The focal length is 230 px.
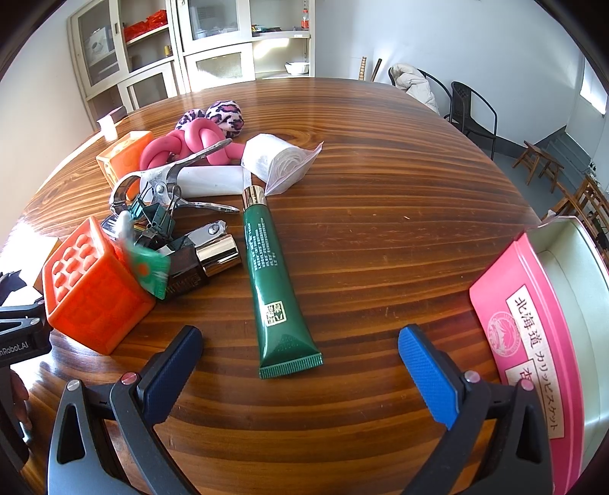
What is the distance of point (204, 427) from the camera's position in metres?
0.086

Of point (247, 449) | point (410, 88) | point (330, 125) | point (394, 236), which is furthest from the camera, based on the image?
point (410, 88)

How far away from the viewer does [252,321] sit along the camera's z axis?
0.121m

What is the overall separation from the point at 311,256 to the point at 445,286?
90 millimetres

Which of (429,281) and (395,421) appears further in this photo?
(429,281)

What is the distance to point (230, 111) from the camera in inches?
8.72

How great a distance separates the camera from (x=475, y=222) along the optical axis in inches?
6.54

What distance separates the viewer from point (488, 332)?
4.08 inches

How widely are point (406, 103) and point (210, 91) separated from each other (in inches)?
18.87

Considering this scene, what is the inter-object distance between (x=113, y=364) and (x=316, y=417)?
0.122 metres

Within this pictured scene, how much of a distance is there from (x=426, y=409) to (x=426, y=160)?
0.247m

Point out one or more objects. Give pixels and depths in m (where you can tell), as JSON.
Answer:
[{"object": "silver cap", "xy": [222, 253], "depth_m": 0.129}, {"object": "green tube", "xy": [272, 278], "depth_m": 0.115}, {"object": "pink tin container", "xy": [544, 343]}, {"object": "plastic bag", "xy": [278, 162], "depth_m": 0.155}, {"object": "leopard-print ball", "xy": [225, 114], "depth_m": 0.220}]

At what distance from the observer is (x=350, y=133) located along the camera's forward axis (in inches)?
10.05

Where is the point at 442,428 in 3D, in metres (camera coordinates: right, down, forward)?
(0.074, 0.087, 0.080)

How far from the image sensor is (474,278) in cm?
13.3

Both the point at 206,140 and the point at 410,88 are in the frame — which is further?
the point at 410,88

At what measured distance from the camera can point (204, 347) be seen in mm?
111

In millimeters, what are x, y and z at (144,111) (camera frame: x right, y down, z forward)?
(-434, -418, 451)
